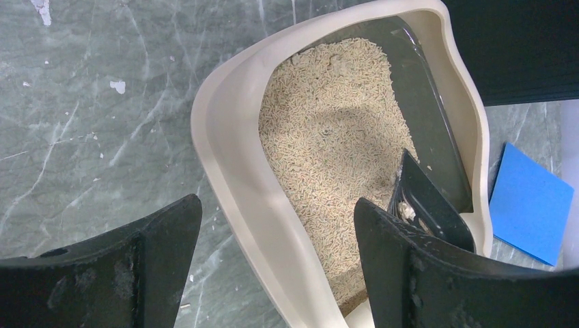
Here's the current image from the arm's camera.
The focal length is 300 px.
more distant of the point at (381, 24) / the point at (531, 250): The point at (531, 250)
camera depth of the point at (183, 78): 27.9 cm
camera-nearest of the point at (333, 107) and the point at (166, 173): The point at (166, 173)
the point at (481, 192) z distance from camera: 33.1 cm
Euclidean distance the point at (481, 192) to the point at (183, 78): 34.2 cm
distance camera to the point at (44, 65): 23.2 cm
